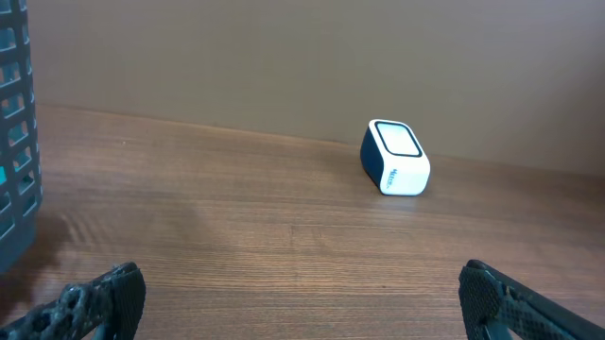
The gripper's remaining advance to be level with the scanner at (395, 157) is 38.3 centimeters.
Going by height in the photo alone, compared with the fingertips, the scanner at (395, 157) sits higher.
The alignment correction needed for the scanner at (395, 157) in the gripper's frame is 14.8 centimeters to the right and 12.5 centimeters down.
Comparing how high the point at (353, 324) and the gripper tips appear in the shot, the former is lower.
